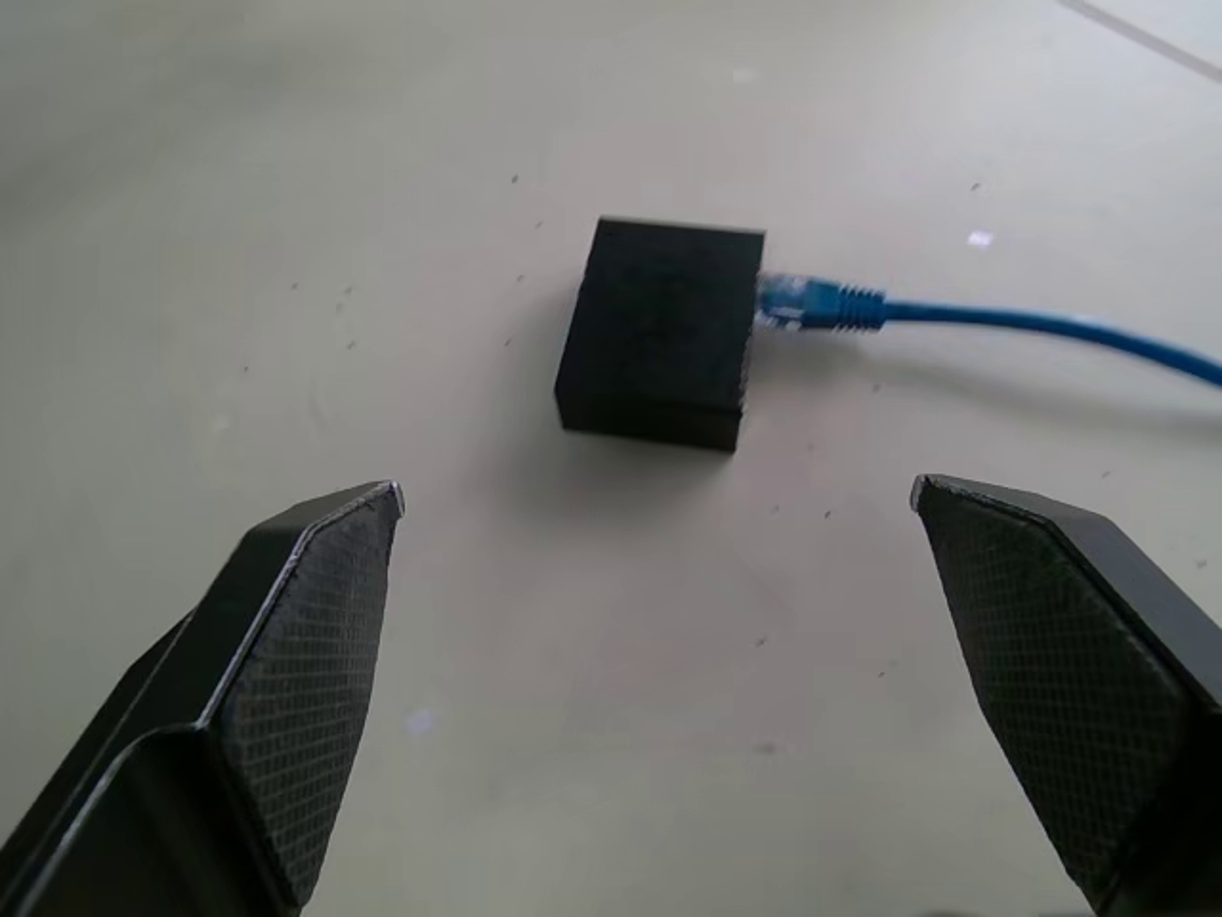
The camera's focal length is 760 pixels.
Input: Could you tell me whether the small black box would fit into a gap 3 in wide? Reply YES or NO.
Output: YES.
